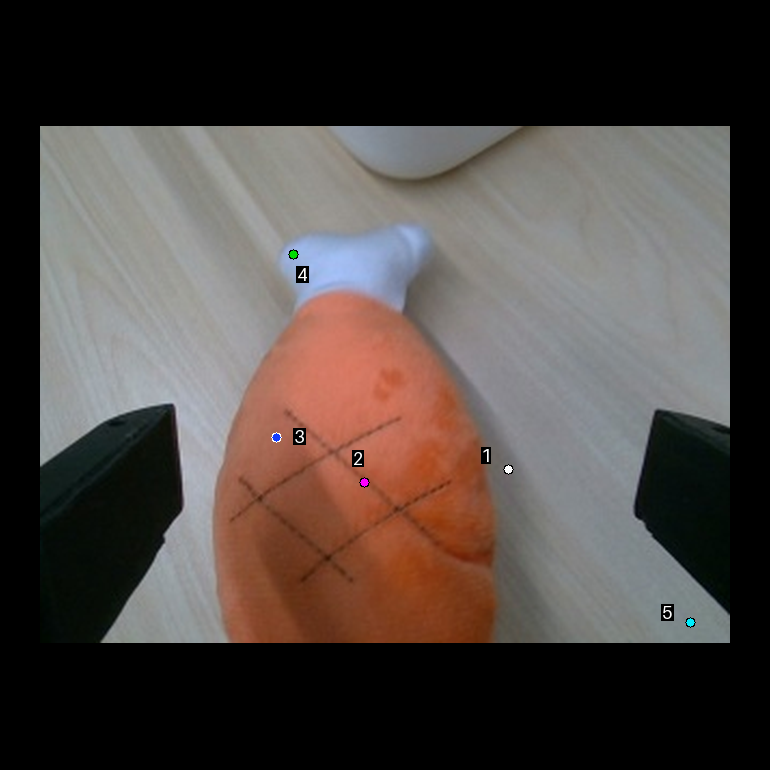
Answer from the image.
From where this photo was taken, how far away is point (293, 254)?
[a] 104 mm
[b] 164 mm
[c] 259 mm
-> b
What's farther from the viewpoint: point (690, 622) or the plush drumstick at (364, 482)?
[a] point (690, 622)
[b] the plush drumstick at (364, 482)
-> a
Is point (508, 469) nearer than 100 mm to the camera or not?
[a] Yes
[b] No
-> b
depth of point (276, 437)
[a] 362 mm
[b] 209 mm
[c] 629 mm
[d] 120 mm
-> d
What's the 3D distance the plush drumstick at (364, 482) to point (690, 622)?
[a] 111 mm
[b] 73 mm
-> a
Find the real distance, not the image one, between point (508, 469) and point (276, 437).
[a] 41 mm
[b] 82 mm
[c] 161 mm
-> b
